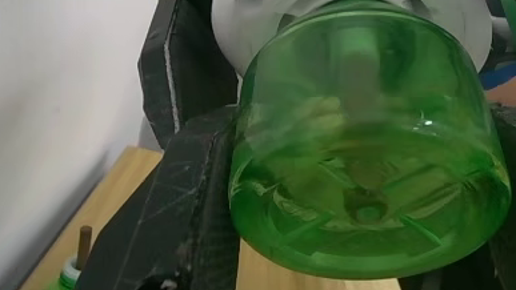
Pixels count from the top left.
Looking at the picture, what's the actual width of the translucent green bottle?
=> Approx. 4 cm
